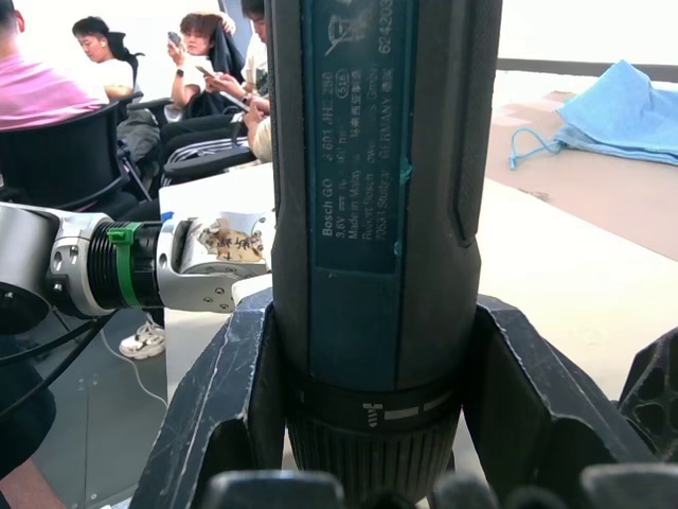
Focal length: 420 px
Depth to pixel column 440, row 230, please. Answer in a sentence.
From where the picture was taken, pixel column 440, row 230 is about 6.0 centimeters away.

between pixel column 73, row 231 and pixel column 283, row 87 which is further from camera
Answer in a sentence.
Checking pixel column 73, row 231 against pixel column 283, row 87, the farther from the camera turns out to be pixel column 73, row 231.

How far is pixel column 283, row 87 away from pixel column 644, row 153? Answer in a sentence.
The segment joining pixel column 283, row 87 and pixel column 644, row 153 has a length of 54.0 centimeters.

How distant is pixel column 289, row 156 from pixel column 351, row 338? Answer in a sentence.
Measured point to point, pixel column 351, row 338 and pixel column 289, row 156 are 3.0 centimeters apart.

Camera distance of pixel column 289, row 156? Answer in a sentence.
The camera sees pixel column 289, row 156 at a depth of 6.2 centimeters.

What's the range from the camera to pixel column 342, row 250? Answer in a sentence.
Measured from the camera, pixel column 342, row 250 is 6.2 centimeters away.

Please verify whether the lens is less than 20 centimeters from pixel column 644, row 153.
no

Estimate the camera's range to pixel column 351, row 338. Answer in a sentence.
In this image, the depth of pixel column 351, row 338 is roughly 6.6 centimeters.

